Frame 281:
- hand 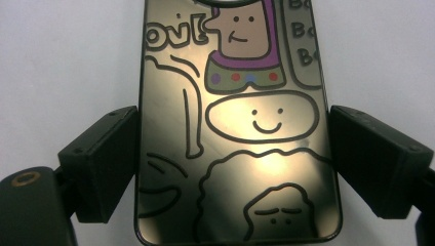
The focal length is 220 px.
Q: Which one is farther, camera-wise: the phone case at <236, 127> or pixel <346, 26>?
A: Pixel <346, 26> is the farther one.
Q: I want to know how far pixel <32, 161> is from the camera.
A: Pixel <32, 161> sits about 9.7 cm away.
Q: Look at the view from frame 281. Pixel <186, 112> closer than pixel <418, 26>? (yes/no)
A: yes
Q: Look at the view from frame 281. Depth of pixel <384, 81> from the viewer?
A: Its depth is about 10.8 cm.
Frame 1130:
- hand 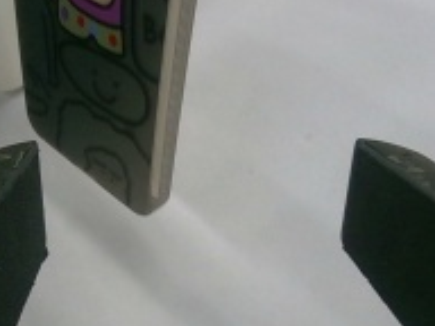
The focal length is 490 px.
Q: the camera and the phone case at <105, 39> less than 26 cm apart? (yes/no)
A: yes
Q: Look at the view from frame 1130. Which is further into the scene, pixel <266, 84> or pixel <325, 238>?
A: I'd go with pixel <266, 84>.
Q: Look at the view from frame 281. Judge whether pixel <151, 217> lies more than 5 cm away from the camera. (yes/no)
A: yes
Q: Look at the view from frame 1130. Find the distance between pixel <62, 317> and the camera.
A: I'd estimate 21.6 cm.
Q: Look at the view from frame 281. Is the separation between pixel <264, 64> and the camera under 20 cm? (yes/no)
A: yes
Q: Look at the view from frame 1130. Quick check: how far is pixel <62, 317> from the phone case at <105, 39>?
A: 13.2 cm or so.
